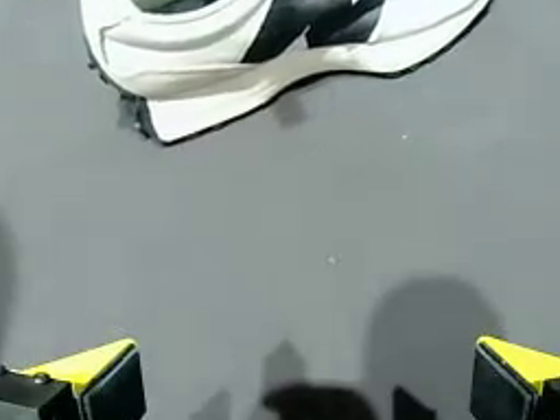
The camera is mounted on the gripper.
Tell me the distance between the camera and the spot at pixel (202,383). [inches]
Approximately 9.4 in
Which is the more distant of the spot at pixel (44,77) and the spot at pixel (432,243)?
The spot at pixel (44,77)
Compute the depth of the shoe at pixel (318,9) in camera coordinates. [inches]
Approximately 9.3 in
how far past the spot at pixel (545,272) is the spot at pixel (132,101), depth-wise
[inches]
Approximately 3.4 in
What is the distance between the camera and the spot at pixel (55,202)? [inches]
Approximately 11.6 in
What's the camera depth reading for the spot at pixel (276,381)? [inches]
Approximately 9.2 in
Give the 3D distance separating the spot at pixel (276,381) and the shoe at pixel (318,9). [inches]
Approximately 7.9 in
